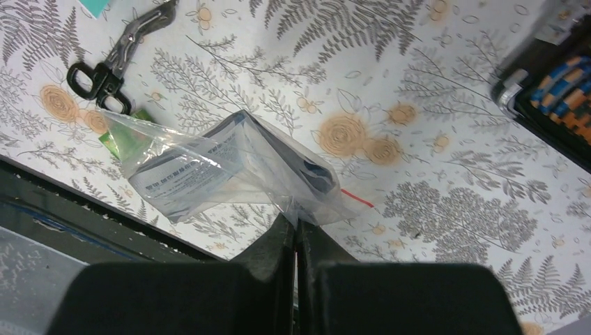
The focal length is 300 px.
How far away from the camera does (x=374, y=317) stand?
1.19 inches

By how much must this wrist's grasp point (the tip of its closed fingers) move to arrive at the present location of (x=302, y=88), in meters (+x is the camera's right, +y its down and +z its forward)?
(0.004, -0.090, 0.111)

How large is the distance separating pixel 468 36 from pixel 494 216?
0.18m

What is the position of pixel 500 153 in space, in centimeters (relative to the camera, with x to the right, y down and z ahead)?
(17.9, -1.5, 26.4)

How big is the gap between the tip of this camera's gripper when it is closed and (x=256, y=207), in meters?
0.20

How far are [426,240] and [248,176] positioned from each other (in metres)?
0.27

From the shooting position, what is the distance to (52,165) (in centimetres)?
35.7

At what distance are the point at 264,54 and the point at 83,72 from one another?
174mm

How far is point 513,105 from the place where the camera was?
20.6cm

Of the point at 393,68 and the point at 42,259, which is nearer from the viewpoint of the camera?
the point at 393,68

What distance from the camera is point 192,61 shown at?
0.26 meters

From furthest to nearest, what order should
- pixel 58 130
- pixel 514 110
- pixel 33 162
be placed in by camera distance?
pixel 33 162 → pixel 58 130 → pixel 514 110

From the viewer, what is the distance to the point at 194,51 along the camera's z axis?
10.13 inches

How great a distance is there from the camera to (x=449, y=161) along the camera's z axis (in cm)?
27.6

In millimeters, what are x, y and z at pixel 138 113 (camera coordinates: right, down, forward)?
(-159, -57, 297)

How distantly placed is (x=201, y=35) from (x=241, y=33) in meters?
0.04

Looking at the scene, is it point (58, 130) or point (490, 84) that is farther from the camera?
point (58, 130)

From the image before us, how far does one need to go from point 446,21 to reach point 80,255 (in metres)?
0.54

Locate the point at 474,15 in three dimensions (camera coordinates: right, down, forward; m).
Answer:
(0.125, -0.111, 0.213)

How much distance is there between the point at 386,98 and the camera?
0.25 metres

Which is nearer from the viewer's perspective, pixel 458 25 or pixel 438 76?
pixel 458 25

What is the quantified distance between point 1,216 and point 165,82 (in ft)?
1.17

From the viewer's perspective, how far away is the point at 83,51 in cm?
27.3

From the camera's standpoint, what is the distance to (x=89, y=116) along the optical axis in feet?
1.02

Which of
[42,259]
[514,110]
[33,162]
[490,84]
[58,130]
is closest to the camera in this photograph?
[514,110]

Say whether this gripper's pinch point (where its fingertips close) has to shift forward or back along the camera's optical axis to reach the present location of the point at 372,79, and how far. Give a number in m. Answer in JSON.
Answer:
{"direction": "forward", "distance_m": 0.098}

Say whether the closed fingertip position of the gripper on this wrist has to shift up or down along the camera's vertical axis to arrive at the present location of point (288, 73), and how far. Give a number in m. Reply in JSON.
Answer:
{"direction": "up", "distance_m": 0.101}
